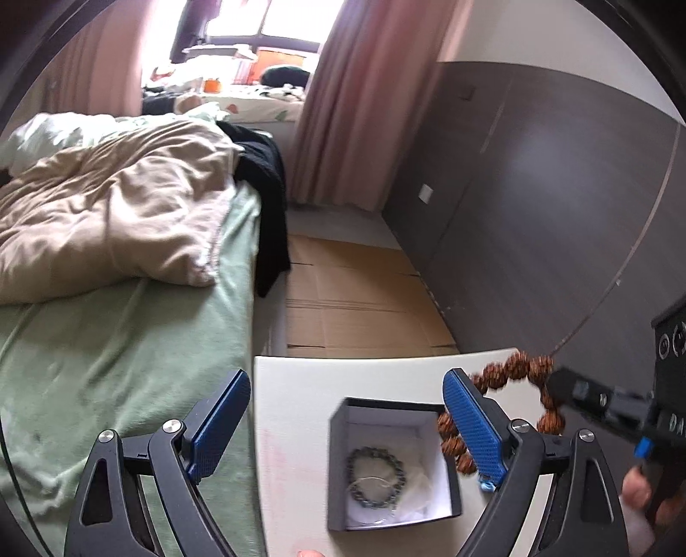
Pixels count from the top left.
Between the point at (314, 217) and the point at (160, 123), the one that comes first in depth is the point at (160, 123).
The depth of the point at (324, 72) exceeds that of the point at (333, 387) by 687 mm.
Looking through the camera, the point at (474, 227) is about 940 mm away.
